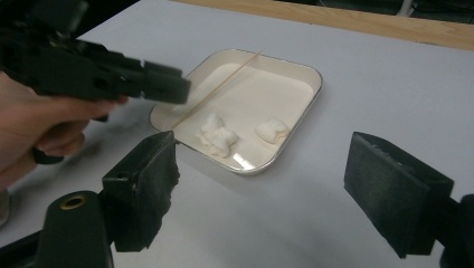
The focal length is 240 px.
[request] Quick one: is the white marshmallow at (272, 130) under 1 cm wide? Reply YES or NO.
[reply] NO
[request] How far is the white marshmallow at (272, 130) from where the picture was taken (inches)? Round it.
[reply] approximately 9 in
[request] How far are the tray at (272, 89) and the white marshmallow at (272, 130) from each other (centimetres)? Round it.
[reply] approximately 7 cm
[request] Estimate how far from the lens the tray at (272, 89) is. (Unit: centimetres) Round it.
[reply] approximately 28 cm
